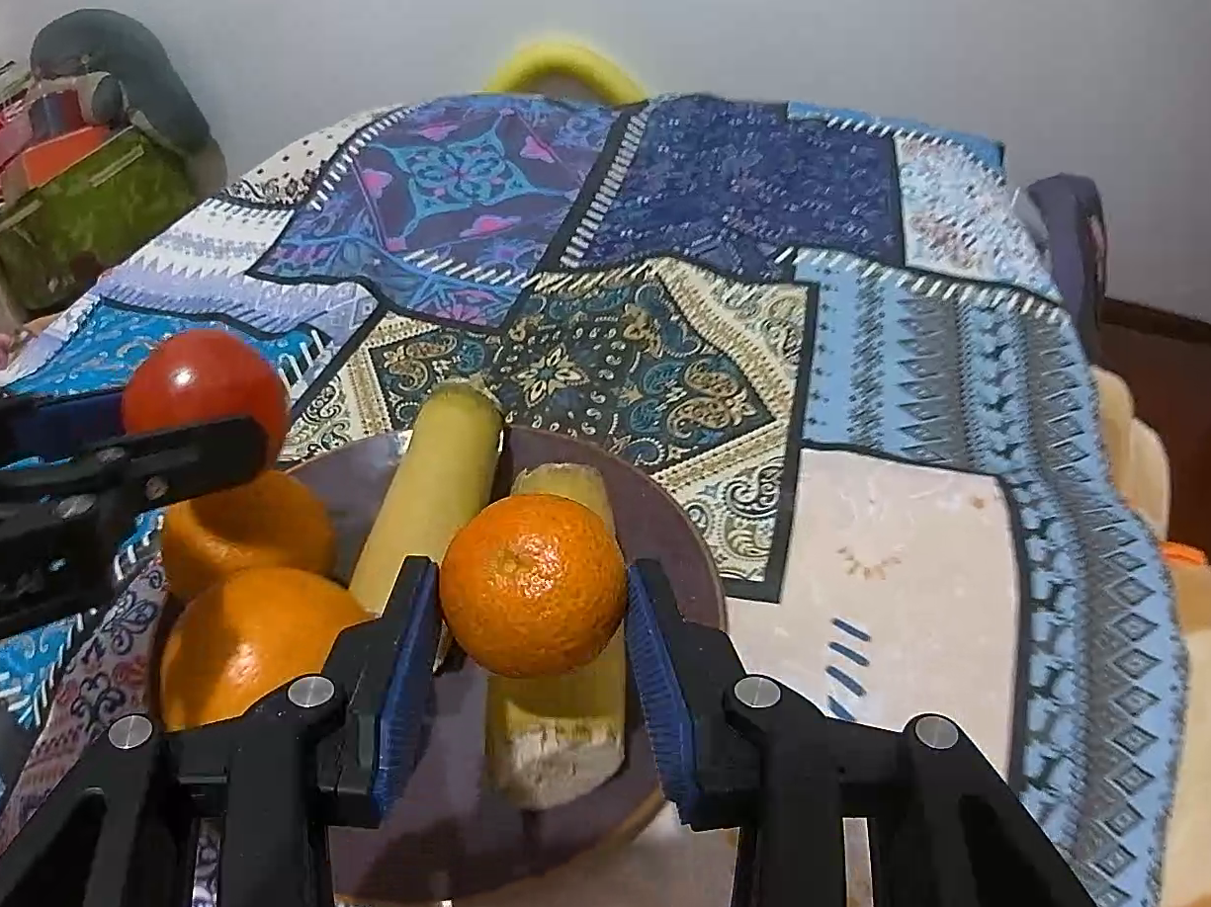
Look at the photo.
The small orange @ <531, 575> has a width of 3.4 cm.
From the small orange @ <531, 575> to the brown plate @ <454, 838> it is 9.0 cm.
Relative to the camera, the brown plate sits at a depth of 13.4 cm.
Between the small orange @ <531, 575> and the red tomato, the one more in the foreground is the small orange.
